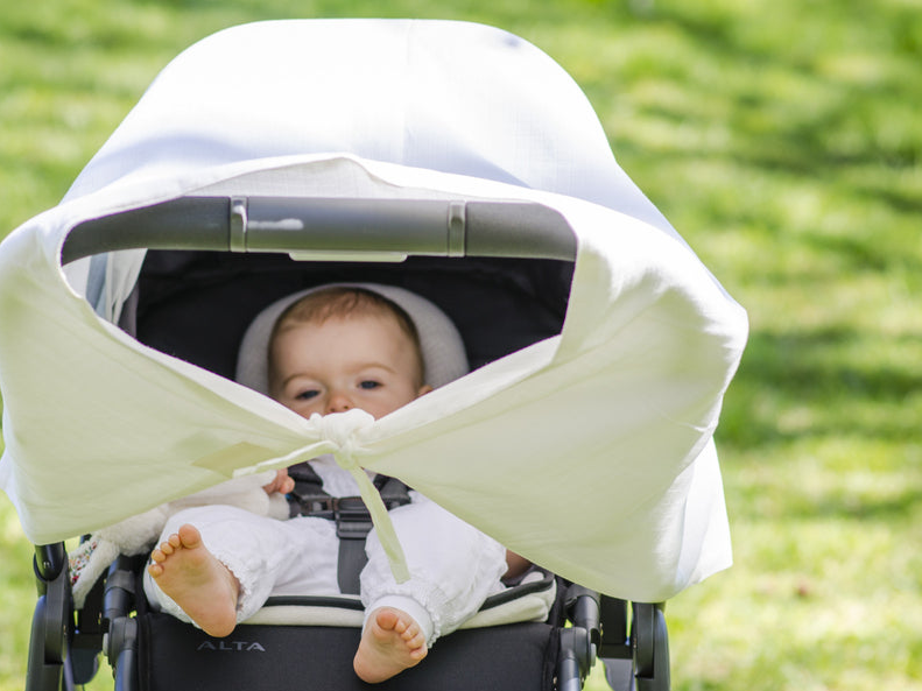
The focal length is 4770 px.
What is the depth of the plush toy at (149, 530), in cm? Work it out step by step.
Edge pixels: (71, 577), (292, 481)
True size: about 15.7 cm
Size in pixels = sqrt((292 - 71)^2 + (577 - 481)^2) = 241 px
Depth = focal length * true size / size in pixels = 4770 * 15.7 / 241 = 310.7 cm
